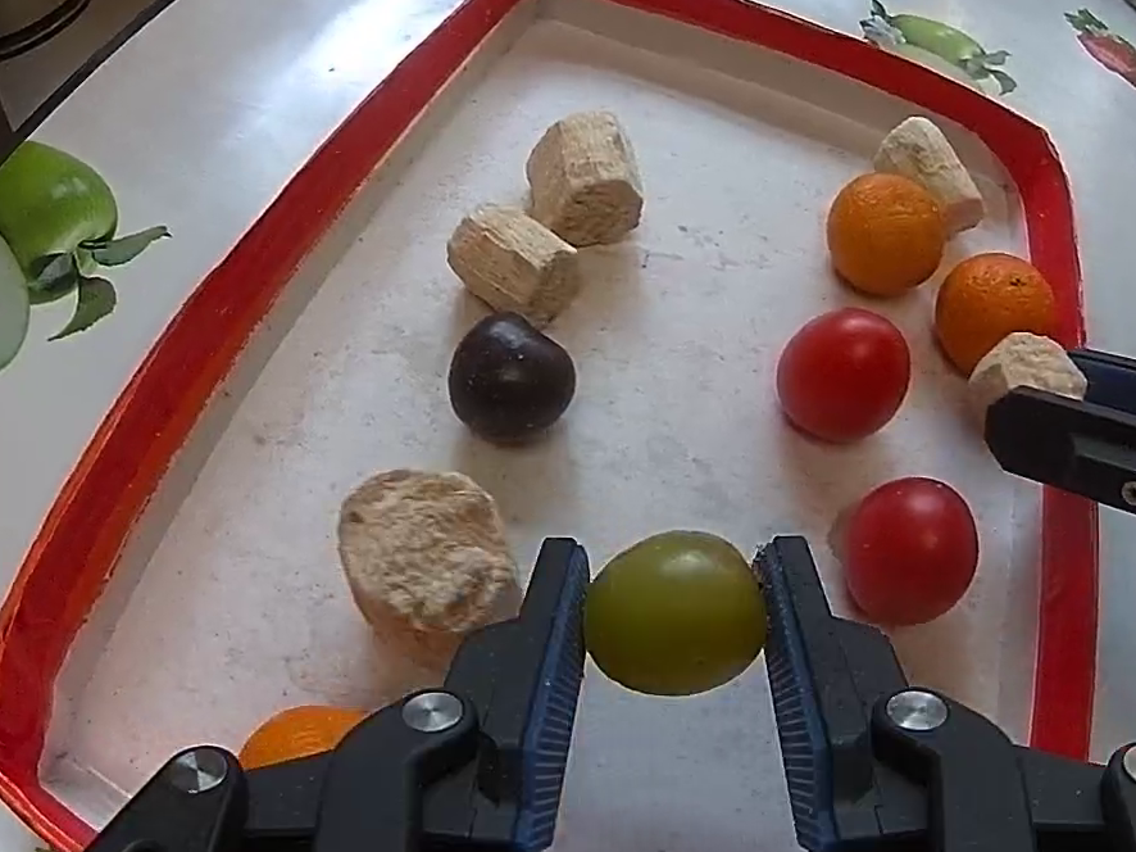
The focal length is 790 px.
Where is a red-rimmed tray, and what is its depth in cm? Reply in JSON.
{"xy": [225, 299], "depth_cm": 15.6}
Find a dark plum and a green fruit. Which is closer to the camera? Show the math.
Dark plum: at (509, 376), depth ≈ 16.4 cm
Green fruit: at (676, 613), depth ≈ 10.8 cm
Comparison: 10.8 < 16.4
Closer to the camera: green fruit
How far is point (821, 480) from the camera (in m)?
0.188
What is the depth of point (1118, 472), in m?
0.130
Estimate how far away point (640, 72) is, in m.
0.270
